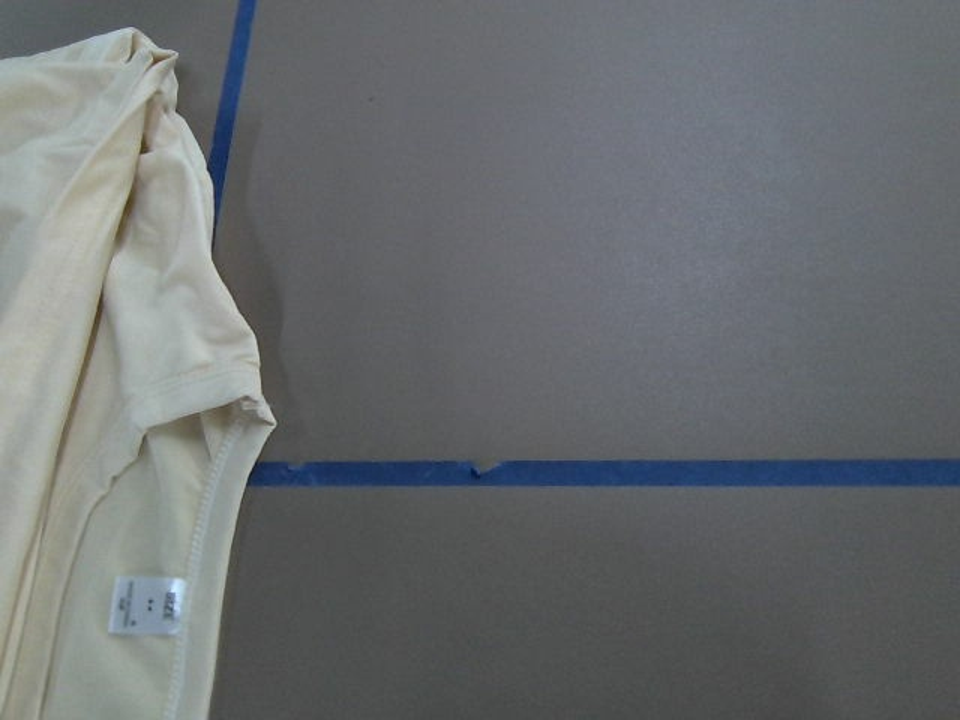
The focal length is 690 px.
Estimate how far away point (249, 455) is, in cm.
27.3
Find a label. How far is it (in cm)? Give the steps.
Position in the image: (147, 603)
Edges: (111, 605), (182, 605)
Size in the image = 182 - 111 = 71 px
Actual size ≈ 2.8 cm
Depth = focal length × actual size / size in the image = 690 × 2.8 / 71 = 27.2 cm
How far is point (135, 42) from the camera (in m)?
0.354
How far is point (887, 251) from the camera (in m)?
0.285
